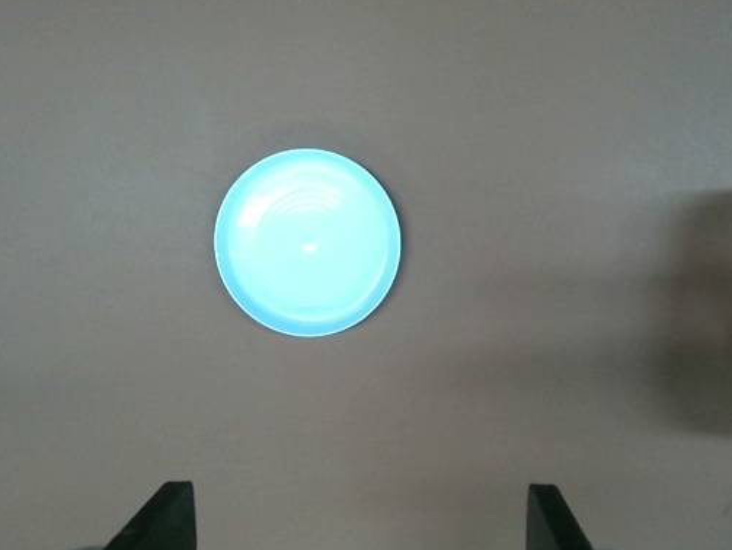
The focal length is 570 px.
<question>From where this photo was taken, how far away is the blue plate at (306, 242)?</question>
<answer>About 22.7in</answer>
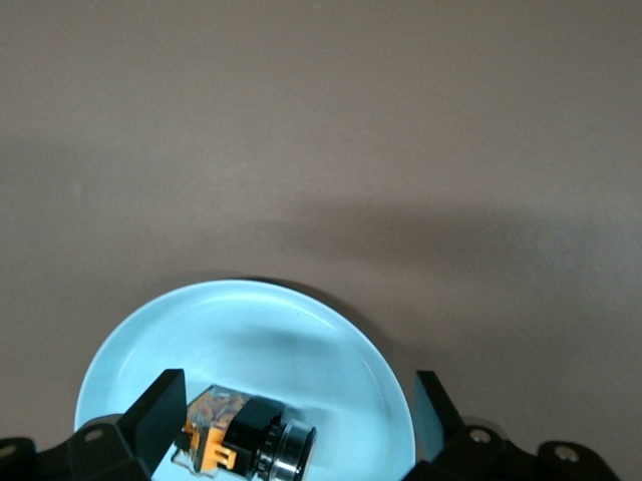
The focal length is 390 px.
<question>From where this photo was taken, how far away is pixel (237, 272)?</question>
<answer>About 8.6in</answer>
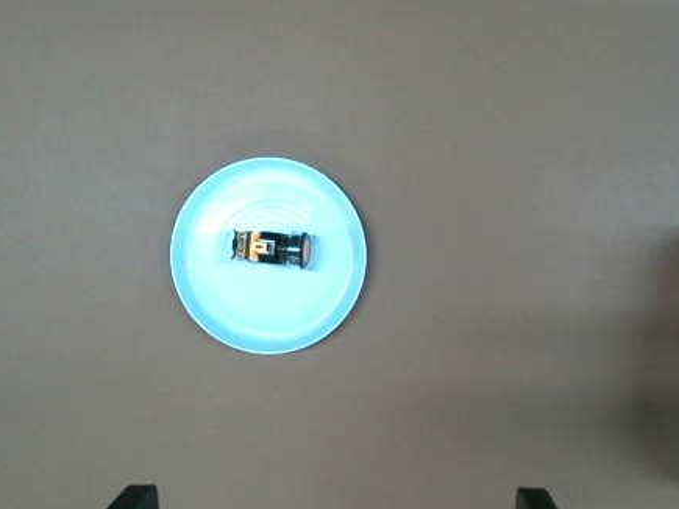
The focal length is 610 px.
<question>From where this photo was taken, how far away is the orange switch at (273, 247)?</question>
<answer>About 22.0in</answer>
